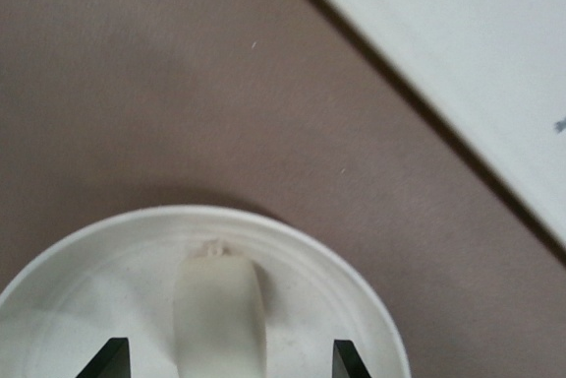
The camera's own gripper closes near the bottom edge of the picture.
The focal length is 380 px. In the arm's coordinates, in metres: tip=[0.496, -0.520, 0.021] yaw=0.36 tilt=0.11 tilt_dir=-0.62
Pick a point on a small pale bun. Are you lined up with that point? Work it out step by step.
Small pale bun: pixel (218, 326)
Going straight down, the gripper lands at: (230, 362)
Gap right in the picture ≈ -0.004 m
Gap up in the picture ≈ 0.017 m
Picture right, in the arm's axes = (cos(yaw), sin(yaw)) = (cos(0.36), sin(0.36)) = (0.936, 0.352)
Picture up, in the arm's axes = (-sin(yaw), cos(yaw)) = (-0.352, 0.936)
Move = gap right × picture right + gap up × picture up = -0.004 × (0.936, 0.352) + 0.017 × (-0.352, 0.936) = (-0.010, 0.015) m
New position = tip + move = (0.496, -0.520) + (-0.010, 0.015) = (0.486, -0.505) m
Distance to move = √((-0.010)² + 0.015²) = 0.018 m
Lined up (within 0.02 m)? 0.018 < 0.02, so yes
